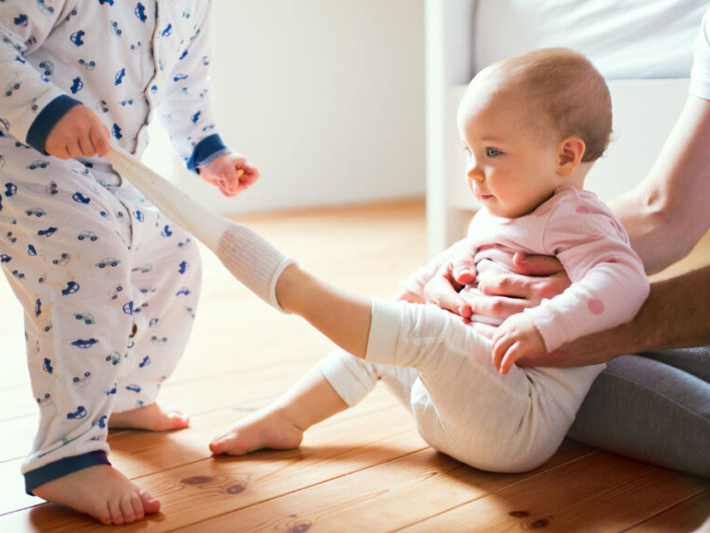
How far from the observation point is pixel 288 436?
107cm

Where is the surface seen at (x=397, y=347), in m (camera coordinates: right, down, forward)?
(0.04, 0.08, 0.92)

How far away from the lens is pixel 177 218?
919 mm

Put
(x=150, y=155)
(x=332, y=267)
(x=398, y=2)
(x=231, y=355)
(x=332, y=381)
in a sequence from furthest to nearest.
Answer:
1. (x=398, y=2)
2. (x=150, y=155)
3. (x=332, y=267)
4. (x=231, y=355)
5. (x=332, y=381)

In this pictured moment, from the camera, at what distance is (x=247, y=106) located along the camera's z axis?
3.35m

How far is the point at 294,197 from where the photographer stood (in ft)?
11.5

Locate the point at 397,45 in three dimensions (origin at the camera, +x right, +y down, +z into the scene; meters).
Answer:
(0.18, -0.95, 3.79)

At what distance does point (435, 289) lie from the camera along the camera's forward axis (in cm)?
109

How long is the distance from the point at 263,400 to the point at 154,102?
453 mm

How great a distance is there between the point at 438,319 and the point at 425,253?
1556 millimetres

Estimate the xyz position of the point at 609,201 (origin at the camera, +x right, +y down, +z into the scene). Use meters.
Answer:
(0.36, -0.09, 1.26)

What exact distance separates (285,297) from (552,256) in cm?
31

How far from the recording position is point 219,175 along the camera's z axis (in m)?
1.16

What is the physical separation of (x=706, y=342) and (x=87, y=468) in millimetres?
683

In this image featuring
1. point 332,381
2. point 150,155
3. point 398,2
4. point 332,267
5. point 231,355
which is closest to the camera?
point 332,381

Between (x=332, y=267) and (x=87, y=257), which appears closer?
(x=87, y=257)

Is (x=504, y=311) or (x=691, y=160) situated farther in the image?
(x=691, y=160)

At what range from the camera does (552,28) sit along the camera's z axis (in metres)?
1.57

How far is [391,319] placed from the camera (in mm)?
922

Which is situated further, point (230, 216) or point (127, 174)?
point (230, 216)

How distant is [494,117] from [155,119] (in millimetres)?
2226

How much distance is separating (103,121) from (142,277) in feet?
0.68

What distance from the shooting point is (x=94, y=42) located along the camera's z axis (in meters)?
0.96
